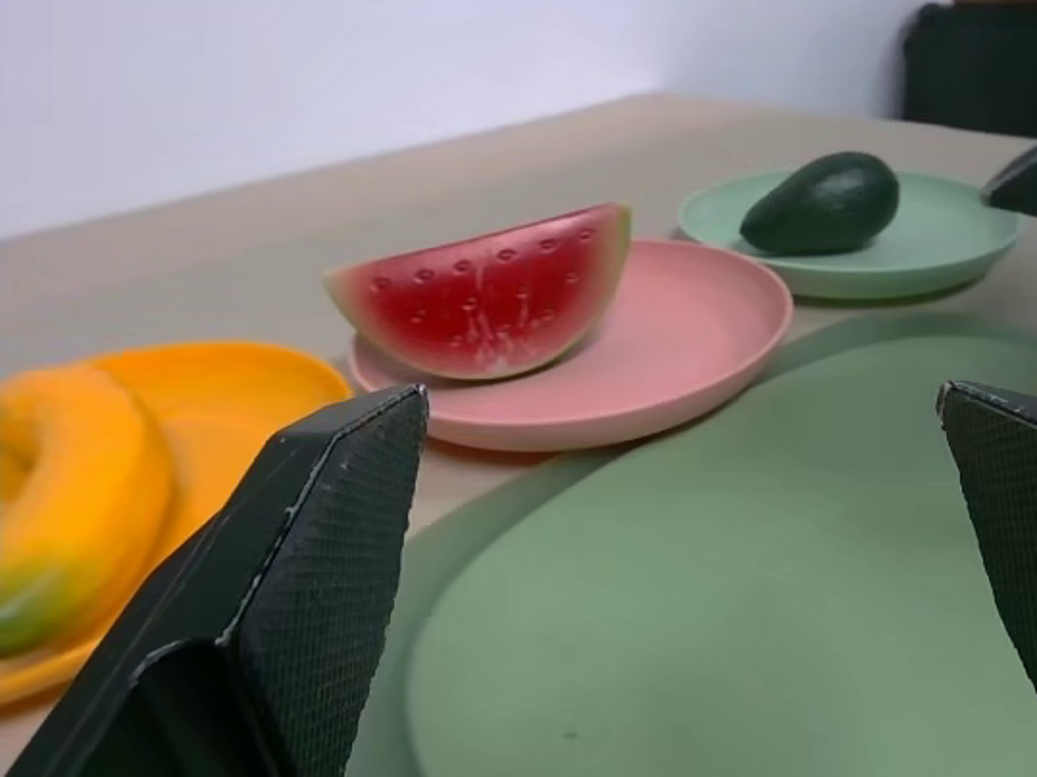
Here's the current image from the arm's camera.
Query: Tell me how wide the watermelon wedge is. Use a full sentence.
Result: In reality, the watermelon wedge is 6.0cm wide.
Query: Is the avocado at [835, 204]'s width under 10cm?
Result: yes
Query: How long is the watermelon wedge physically? Use a full sentence.
Result: The maximum extent of the watermelon wedge is roughly 11.1cm.
Query: Give the 3D distance separating the banana at [87, 493] and the watermelon wedge at [493, 306]. Use a full sentence.
Result: From the banana at [87, 493] to the watermelon wedge at [493, 306] it is 15.5cm.
Query: The avocado at [835, 204] — real length? Use a full sentence.
Result: The span of the avocado at [835, 204] along its longest direction is 7.6cm.
